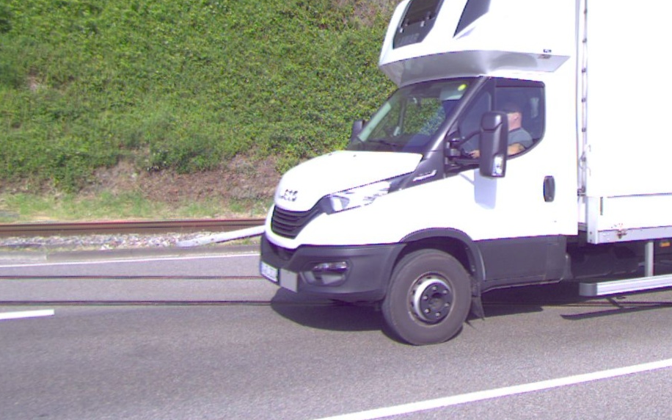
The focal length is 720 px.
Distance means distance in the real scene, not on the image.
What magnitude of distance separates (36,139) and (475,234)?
14.8m

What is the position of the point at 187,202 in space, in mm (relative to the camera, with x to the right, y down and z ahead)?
(-3315, -206, 17472)

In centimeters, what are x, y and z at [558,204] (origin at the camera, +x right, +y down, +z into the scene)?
(196, -4, 613)

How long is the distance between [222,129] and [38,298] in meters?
11.2

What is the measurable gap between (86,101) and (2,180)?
10.4 feet

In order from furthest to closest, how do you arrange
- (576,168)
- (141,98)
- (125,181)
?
(141,98)
(125,181)
(576,168)

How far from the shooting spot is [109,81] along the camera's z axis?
19978 mm

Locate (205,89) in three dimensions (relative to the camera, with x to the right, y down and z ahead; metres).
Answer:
(-3.46, -3.17, 20.39)

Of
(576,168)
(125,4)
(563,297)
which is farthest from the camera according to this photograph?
(125,4)

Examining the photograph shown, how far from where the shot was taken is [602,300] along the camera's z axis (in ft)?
24.5

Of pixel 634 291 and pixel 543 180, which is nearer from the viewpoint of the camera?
pixel 543 180

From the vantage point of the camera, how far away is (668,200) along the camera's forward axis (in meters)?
6.26

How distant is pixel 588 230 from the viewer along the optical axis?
6.25m

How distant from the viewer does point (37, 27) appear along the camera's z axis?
2079 centimetres

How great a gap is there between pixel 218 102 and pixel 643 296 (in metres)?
14.6

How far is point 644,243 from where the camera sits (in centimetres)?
708

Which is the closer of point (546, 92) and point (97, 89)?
point (546, 92)

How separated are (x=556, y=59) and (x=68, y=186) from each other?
13.7 m

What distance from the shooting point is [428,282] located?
591 cm

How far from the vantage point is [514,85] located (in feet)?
21.5

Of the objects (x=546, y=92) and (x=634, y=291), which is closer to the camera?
(x=546, y=92)

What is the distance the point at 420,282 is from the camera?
6063mm

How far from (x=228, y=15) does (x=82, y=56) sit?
4.23m
